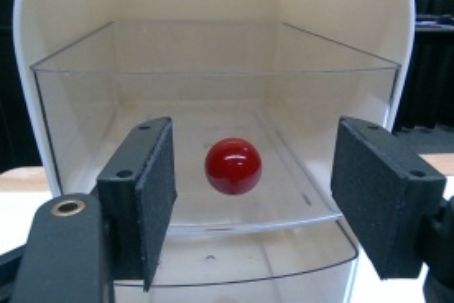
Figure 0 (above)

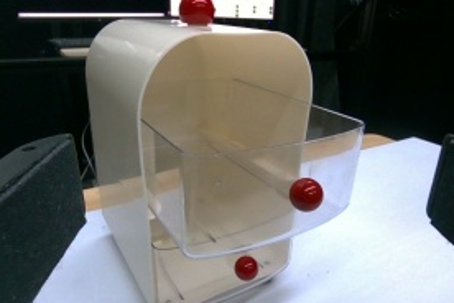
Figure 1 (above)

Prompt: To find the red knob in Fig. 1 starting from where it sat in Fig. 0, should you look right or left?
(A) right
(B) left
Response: (A) right

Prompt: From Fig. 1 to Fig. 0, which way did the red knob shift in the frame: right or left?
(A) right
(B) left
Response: (B) left

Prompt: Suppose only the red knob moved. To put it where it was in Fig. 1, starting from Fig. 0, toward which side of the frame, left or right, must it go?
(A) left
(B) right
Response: (B) right

